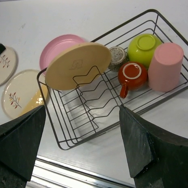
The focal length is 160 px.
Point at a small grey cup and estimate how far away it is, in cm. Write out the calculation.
Position in the image: (118, 57)
Opposite edges: (117, 71), (118, 47)
Apparent span = √((118 - 117)² + (71 - 47)²) = 24 px
Real span ≈ 7.5 cm
Distance = focal length · real span / apparent span = 160 · 7.5 / 24 = 50.0 cm
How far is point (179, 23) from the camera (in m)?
0.54
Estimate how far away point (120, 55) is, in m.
0.48
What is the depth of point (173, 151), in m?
0.06
